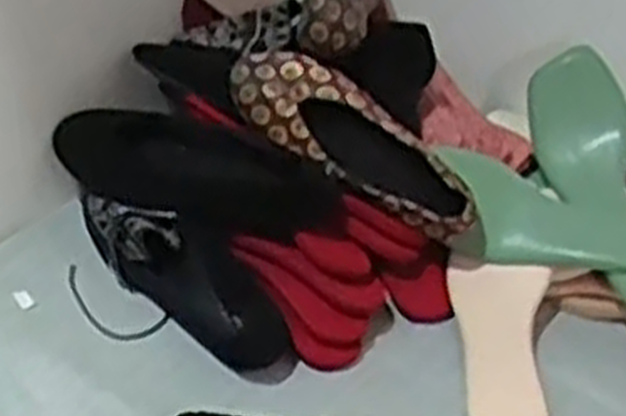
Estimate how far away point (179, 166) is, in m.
0.910
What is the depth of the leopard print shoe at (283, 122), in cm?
91.2
